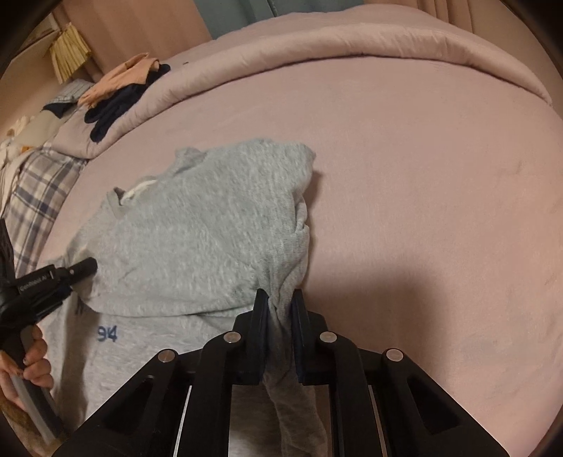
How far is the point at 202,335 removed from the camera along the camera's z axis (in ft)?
0.341

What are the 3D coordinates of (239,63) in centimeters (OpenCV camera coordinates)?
(-7.4, -31.4, 28.4)

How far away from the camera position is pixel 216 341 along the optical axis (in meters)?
0.071

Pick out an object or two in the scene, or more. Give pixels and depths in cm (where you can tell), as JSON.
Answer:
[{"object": "plaid pillow", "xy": [38, 190]}, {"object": "pink bedsheet", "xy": [422, 175], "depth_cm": 11.9}]

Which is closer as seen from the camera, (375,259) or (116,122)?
(375,259)

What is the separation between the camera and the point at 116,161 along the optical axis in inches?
13.00

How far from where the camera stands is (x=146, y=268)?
139 millimetres

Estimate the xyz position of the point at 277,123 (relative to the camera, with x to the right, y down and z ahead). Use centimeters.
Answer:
(-0.3, -11.6, 19.3)

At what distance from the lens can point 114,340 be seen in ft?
0.394

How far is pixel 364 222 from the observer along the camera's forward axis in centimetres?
11.7

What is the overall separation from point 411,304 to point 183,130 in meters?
0.330

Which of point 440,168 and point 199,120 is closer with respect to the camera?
point 440,168

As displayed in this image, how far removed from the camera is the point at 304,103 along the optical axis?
201mm

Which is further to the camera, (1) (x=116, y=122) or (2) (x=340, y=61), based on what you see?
(1) (x=116, y=122)

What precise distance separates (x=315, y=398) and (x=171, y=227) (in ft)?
0.478

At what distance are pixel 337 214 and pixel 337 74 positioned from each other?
23.8 centimetres

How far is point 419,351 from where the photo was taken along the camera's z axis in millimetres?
76

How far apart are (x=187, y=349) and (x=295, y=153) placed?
0.428 feet
